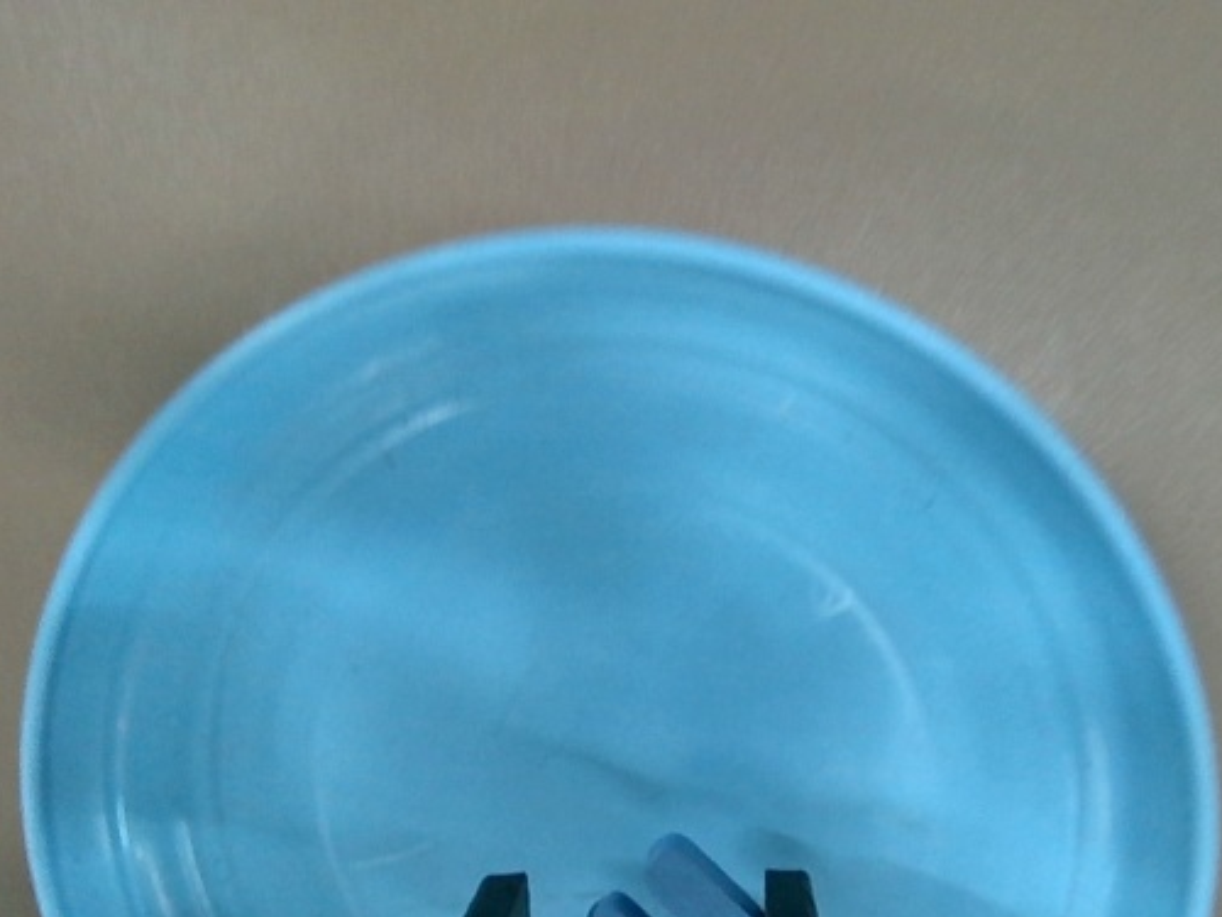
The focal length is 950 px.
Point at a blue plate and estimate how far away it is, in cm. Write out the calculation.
Position in the image: (551, 551)
Endpoints: (39, 640), (1187, 653)
Size in the image = sqrt((1187 - 39)**2 + (653 - 640)**2) = 1148 px
True size ~ 18.2 cm
Distance = focal length * true size / size in the image = 950 * 18.2 / 1148 = 15.1 cm
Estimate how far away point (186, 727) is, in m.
0.171
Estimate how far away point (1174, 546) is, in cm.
16.2
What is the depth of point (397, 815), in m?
0.177
